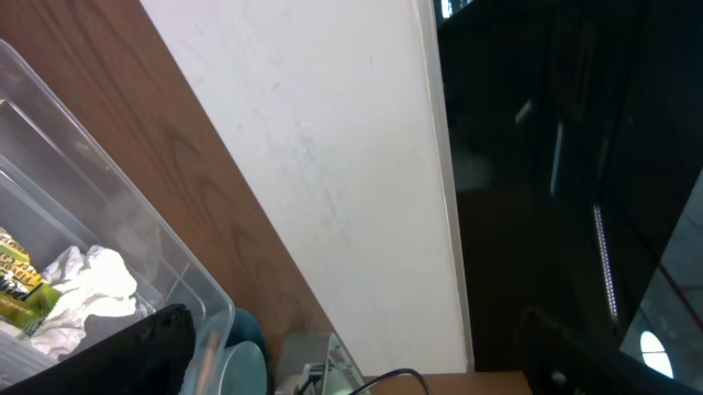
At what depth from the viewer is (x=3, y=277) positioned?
26.7 centimetres

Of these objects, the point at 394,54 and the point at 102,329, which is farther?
the point at 394,54

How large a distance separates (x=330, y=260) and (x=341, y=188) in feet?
0.730

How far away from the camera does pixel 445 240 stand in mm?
771

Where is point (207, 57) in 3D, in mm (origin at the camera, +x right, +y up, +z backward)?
(-221, 213, -534)

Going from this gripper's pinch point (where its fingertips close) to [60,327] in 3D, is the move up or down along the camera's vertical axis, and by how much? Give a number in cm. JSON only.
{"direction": "down", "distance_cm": 7.4}

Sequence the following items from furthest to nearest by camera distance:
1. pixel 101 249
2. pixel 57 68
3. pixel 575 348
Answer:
pixel 57 68 > pixel 101 249 > pixel 575 348

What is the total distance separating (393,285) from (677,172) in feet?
1.997

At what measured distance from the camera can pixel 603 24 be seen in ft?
1.615

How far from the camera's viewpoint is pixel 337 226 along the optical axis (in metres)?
0.756

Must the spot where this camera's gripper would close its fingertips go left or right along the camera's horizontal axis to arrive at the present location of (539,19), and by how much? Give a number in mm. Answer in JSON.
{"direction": "right", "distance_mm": 259}

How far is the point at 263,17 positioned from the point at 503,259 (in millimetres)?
691

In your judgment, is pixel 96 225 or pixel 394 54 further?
pixel 394 54

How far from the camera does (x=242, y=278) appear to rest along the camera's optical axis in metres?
0.626

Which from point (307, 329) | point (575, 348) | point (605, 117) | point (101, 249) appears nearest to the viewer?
point (575, 348)

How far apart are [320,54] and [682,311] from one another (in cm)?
145.3

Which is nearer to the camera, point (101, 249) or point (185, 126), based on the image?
point (101, 249)

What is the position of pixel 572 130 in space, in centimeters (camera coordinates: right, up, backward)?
(36.9, 11.6, -59.6)

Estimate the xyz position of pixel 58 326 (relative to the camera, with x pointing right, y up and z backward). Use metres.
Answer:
(-0.246, -0.106, -0.294)

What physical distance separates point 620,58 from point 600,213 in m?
0.323

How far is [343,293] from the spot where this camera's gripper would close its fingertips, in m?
0.851

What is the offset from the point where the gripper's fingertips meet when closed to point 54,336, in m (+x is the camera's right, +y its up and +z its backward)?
(-0.244, -0.079, -0.193)

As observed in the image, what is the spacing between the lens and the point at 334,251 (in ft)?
2.663

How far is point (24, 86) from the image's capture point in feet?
0.791

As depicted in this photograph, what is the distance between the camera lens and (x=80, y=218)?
340mm

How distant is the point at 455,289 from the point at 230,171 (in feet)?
1.973

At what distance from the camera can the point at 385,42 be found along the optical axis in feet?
1.672
